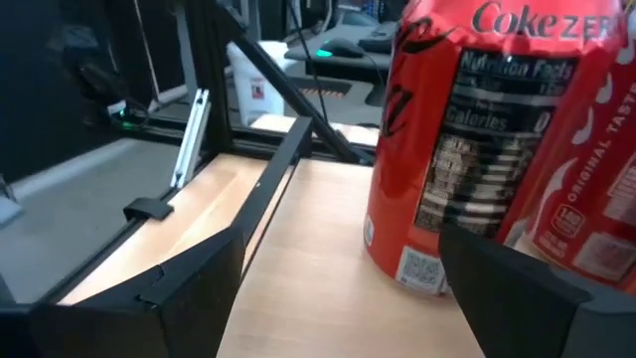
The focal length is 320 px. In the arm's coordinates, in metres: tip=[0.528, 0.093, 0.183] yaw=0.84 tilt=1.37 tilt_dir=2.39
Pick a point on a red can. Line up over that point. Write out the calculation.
Red can: pixel (453, 162)
Going straight down, the gripper lands at: (334, 316)
Gap right in the picture ~ 0.034 m
Gap up in the picture ~ 0.010 m
Picture right, in the arm's axes = (cos(yaw), sin(yaw)) = (cos(0.84), sin(0.84)) = (0.667, 0.745)
Picture up, in the arm's axes = (-sin(yaw), cos(yaw)) = (-0.745, 0.667)
Move = gap right * picture right + gap up * picture up = 0.034 * (0.667, 0.745) + 0.010 * (-0.745, 0.667) = (0.015, 0.032) m
New position = tip + move = (0.528, 0.093) + (0.015, 0.032) = (0.543, 0.125) m
Distance to move = sqrt(0.015**2 + 0.032**2) = 0.035 m
Lined up to begin with (within 0.02 m)? 0.035 >= 0.02, so no
